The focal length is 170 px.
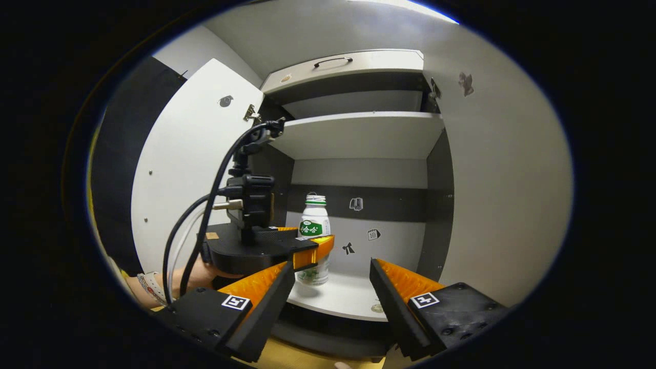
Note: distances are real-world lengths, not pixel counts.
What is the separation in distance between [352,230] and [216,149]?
1.452 feet

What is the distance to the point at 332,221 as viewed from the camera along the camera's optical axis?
0.497 meters

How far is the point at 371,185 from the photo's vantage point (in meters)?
0.477

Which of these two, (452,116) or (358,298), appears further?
(358,298)

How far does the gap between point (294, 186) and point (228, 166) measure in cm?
26.7

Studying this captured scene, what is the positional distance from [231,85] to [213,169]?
26.0 cm

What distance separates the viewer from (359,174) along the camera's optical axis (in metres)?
0.497

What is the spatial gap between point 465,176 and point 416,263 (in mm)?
355

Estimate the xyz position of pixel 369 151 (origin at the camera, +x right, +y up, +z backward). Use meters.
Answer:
(0.118, 0.123, -0.460)

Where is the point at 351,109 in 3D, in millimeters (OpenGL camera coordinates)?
(77, 305, -494)

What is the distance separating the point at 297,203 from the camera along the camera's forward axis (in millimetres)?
553

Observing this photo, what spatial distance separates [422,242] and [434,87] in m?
0.445

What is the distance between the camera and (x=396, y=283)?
0.091 meters

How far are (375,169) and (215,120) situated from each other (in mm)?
469

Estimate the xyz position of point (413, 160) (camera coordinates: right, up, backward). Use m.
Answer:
(0.258, 0.100, -0.447)

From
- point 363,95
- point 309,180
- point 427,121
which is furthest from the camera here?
point 309,180

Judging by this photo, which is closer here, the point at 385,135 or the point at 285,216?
the point at 385,135

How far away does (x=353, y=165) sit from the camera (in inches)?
20.07

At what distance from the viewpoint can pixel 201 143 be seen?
25.8cm

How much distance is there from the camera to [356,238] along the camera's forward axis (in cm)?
46.2

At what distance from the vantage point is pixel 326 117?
32.4 cm

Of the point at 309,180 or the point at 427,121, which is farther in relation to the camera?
the point at 309,180

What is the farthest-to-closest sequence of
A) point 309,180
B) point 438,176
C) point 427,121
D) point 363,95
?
1. point 309,180
2. point 363,95
3. point 438,176
4. point 427,121
